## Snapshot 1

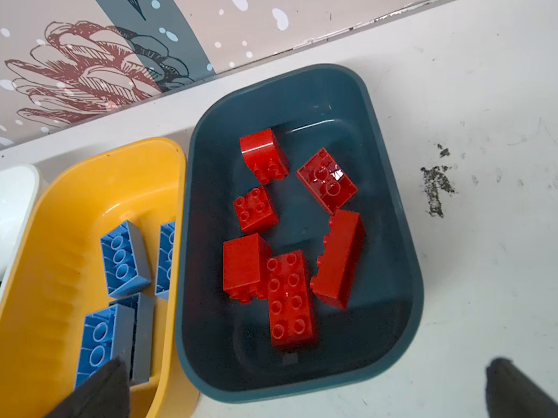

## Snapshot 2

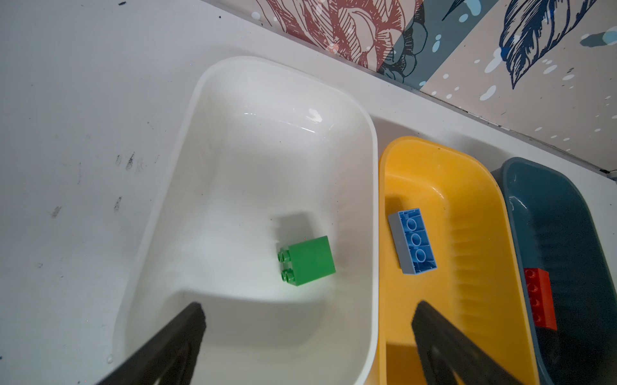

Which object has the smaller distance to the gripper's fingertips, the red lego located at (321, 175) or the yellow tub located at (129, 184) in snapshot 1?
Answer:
the red lego
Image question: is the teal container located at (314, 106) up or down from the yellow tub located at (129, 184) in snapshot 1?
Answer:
up
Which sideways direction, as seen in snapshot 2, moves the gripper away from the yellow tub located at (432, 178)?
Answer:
left
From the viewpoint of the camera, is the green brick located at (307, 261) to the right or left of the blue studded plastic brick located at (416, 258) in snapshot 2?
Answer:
left
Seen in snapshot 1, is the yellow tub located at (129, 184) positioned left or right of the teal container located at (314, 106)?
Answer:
left
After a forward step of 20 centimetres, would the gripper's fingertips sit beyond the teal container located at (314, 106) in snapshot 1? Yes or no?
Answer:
no
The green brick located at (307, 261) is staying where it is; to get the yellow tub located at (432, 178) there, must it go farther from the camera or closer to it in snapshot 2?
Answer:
closer
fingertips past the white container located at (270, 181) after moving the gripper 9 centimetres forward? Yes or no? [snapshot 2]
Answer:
no
